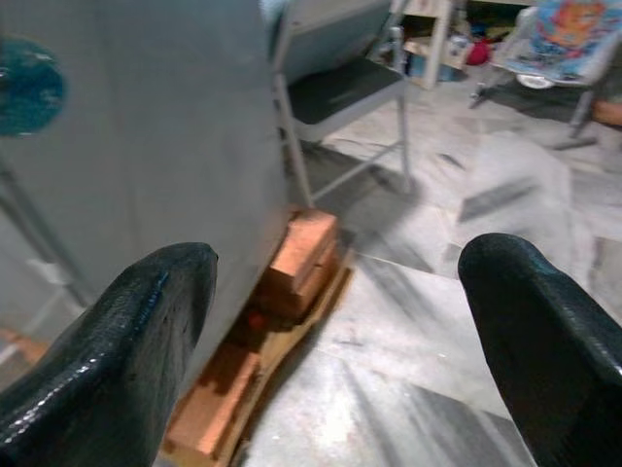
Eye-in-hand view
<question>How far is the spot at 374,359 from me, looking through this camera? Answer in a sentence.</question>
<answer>In this image, the depth of the spot at 374,359 is roughly 86.9 cm.</answer>
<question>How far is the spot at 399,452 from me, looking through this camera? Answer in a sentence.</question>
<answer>In this image, the depth of the spot at 399,452 is roughly 74.8 cm.</answer>
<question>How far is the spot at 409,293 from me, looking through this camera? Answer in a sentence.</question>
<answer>In this image, the depth of the spot at 409,293 is roughly 98.0 cm.</answer>
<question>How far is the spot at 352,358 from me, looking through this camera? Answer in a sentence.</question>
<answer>In this image, the depth of the spot at 352,358 is roughly 87.3 cm.</answer>
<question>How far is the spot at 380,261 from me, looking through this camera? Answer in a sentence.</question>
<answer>In this image, the depth of the spot at 380,261 is roughly 105.6 cm.</answer>
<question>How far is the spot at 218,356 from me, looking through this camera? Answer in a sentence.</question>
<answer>In this image, the depth of the spot at 218,356 is roughly 81.7 cm.</answer>
